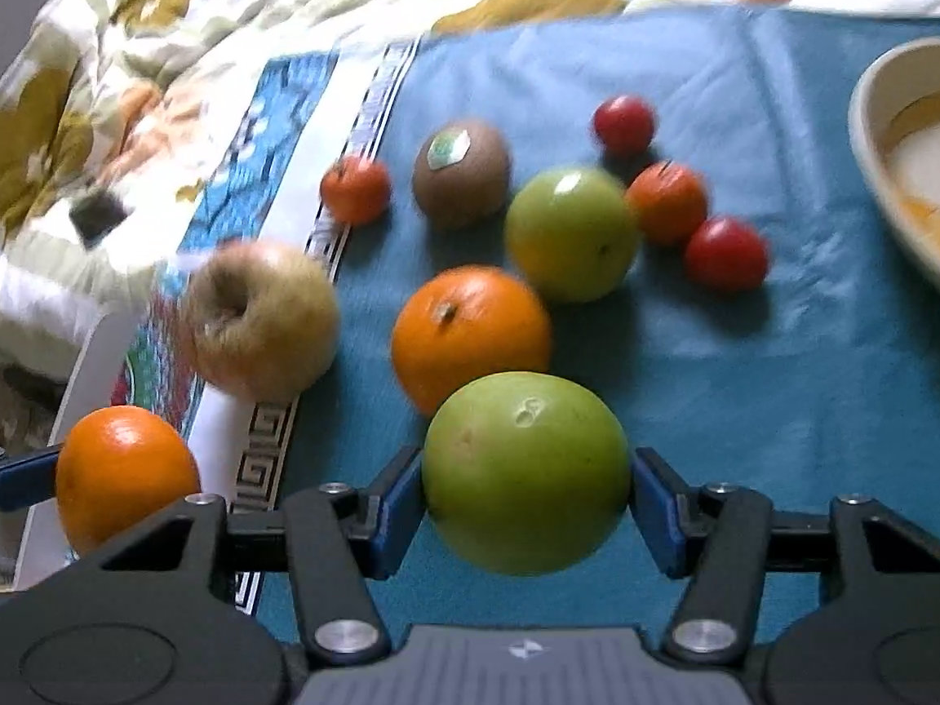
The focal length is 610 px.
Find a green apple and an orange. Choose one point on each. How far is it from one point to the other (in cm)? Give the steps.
Green apple: at (525, 460), depth ≈ 11.8 cm
Orange: at (472, 324), depth ≈ 21.4 cm
Difference across the image ≈ 3.1 cm
Depth difference = 21.4 - 11.8 = 9.6 cm
Distance = sqrt(difference across the image^2 + depth difference^2) = sqrt(3.1^2 + 9.6^2) = 10.1 cm
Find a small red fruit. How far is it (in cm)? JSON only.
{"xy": [725, 254], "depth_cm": 23.6}
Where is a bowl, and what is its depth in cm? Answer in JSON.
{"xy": [911, 73], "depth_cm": 26.2}
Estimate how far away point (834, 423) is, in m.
0.210
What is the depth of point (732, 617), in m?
0.060
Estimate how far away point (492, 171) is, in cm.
27.8
